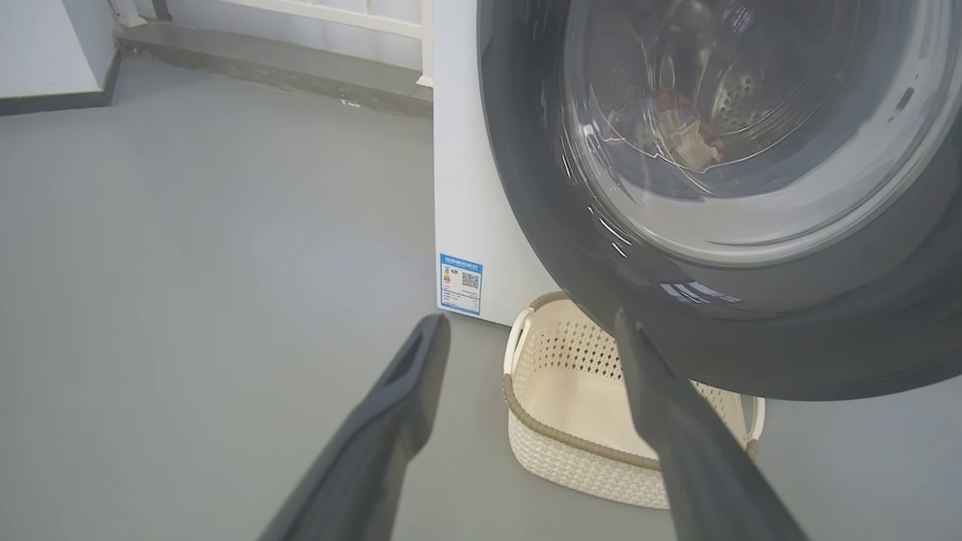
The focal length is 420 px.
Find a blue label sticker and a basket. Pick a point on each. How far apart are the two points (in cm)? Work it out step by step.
Blue label sticker: at (459, 270), depth ≈ 60.1 cm
Basket: at (576, 444), depth ≈ 39.2 cm
Offset across the image ≈ 21.4 cm
Depth offset = 60.1 − 39.2 = 20.9 cm
Straight-line distance = √(offset across the image² + depth offset²) = √(21.4² + 20.9²) = 29.9 cm
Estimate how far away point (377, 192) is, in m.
0.93
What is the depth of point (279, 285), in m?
0.67
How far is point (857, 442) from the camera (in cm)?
59.4
